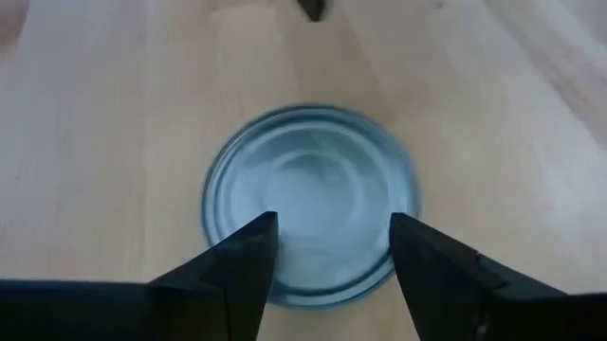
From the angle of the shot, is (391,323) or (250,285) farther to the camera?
(391,323)

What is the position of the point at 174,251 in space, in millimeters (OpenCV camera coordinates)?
(-62, 37, 145)

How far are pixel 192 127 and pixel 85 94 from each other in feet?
0.26

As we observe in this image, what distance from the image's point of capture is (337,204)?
12.0cm

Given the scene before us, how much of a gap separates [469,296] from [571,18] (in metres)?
0.23

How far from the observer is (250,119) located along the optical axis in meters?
0.18

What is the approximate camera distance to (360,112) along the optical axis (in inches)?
6.84

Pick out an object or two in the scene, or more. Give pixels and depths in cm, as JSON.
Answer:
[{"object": "grey lid", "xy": [311, 217], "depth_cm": 11.7}]

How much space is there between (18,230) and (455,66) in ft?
0.84

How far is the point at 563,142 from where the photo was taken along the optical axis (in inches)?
6.17

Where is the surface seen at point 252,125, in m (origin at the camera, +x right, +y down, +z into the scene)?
(-0.023, -0.020, 0.131)

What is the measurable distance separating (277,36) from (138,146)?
112mm

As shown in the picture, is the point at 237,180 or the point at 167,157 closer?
the point at 237,180

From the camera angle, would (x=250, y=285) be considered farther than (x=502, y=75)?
No

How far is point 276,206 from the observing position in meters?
0.12

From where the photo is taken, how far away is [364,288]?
0.342ft

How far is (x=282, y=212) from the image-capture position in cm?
11.9

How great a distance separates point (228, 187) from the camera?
12.3 cm
